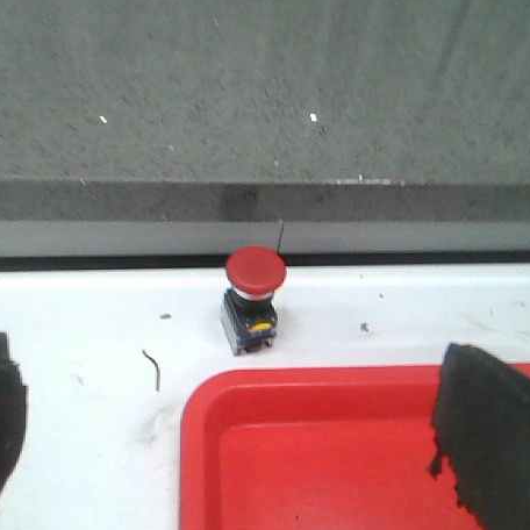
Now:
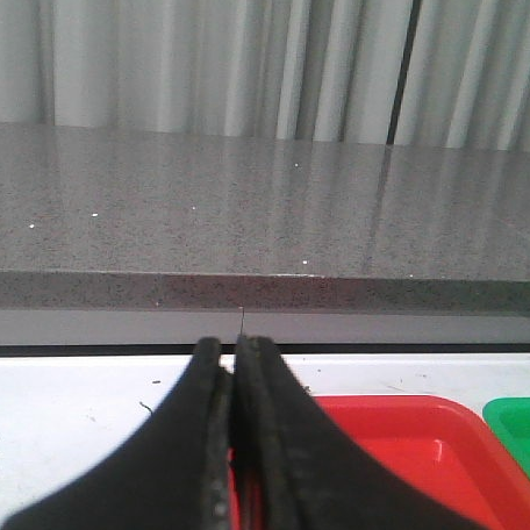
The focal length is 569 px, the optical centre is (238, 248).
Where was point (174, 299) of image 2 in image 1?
[187, 210]
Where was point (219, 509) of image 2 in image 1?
on the gripper
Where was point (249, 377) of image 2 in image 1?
on the gripper
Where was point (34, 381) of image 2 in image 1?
[6, 316]
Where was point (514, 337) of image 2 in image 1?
out of view
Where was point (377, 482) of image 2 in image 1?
on the gripper
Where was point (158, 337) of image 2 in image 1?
[168, 249]
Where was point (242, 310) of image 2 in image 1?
[282, 221]
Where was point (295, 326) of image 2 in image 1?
[354, 236]
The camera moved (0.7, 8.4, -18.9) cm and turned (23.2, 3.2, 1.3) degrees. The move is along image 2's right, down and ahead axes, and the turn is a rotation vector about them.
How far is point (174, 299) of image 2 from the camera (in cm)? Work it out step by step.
In image 1: (187, 210)
Lens distortion: small
Corrected for the turn = (187, 210) rotated by (-23.2, -3.2, -1.3) degrees = (152, 450)
Parallax in y = 450 − 299 = 151 px
Pixels from centre = 450 − 248 = 202 px
Depth = (focal length × move down − pixels from centre × move ahead) / parallax = (569 × 8.4 − 202 × (-18.9)) / 151 = (4779.6 − (-3817.8)) / 151 = 8597.4 / 151 = 56.9 cm
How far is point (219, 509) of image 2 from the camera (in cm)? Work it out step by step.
In image 1: it moves with the camera, so can't triangulate
Depth ≈ 6.5 cm
